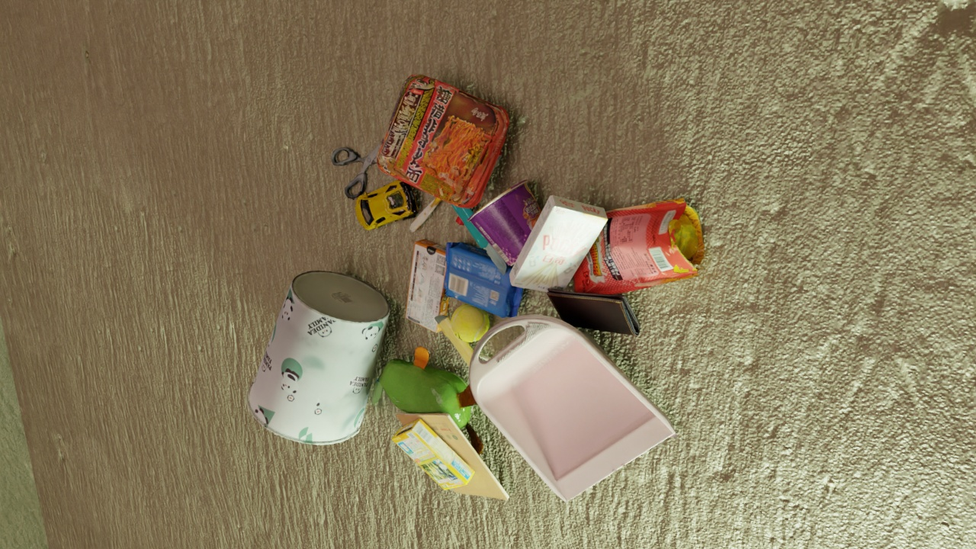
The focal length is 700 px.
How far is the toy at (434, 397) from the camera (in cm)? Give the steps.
Edge pixels: (372, 391), (483, 444)
Actual size: about 21.9 cm
Size in pixels = sqrt((483 - 372)^2 + (444 - 391)^2) = 123 px
Distance from the camera = focal length * actual size / size in pixels = 700 * 21.9 / 123 = 124.6 cm
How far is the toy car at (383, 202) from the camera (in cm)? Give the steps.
Edge pixels: (355, 213), (418, 194)
Actual size: about 11.7 cm
Size in pixels = sqrt((418 - 355)^2 + (213 - 194)^2) = 66 px
Distance from the camera = focal length * actual size / size in pixels = 700 * 11.7 / 66 = 124.1 cm
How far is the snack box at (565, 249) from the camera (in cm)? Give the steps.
Edge pixels: (580, 201), (534, 290)
Actual size: about 14.3 cm
Size in pixels = sqrt((580 - 534)^2 + (290 - 201)^2) = 100 px
Distance from the camera = focal length * actual size / size in pixels = 700 * 14.3 / 100 = 100.1 cm
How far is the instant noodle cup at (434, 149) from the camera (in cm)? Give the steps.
Edge pixels: (390, 119), (495, 164)
Actual size: about 17.8 cm
Size in pixels = sqrt((495 - 390)^2 + (164 - 119)^2) = 114 px
Distance from the camera = focal length * actual size / size in pixels = 700 * 17.8 / 114 = 109.3 cm
